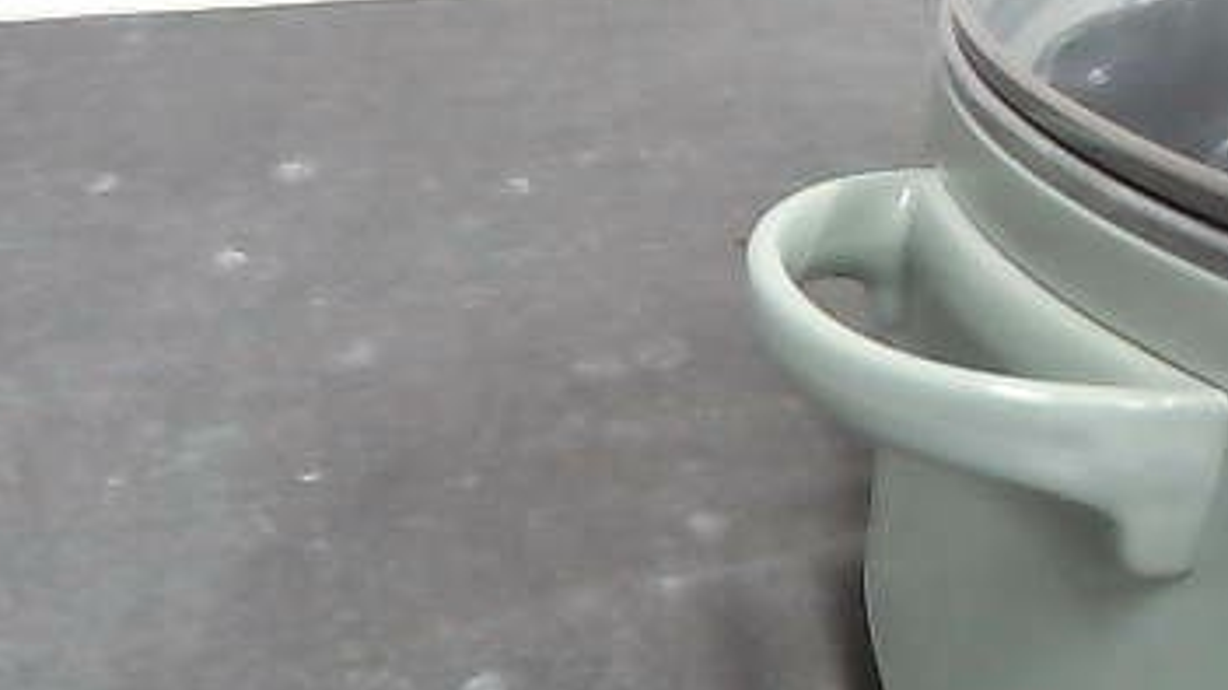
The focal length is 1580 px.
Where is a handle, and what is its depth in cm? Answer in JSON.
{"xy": [1121, 436], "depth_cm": 17.8}
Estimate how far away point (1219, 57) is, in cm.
30.1
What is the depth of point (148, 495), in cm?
38.4
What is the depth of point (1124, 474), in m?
0.181
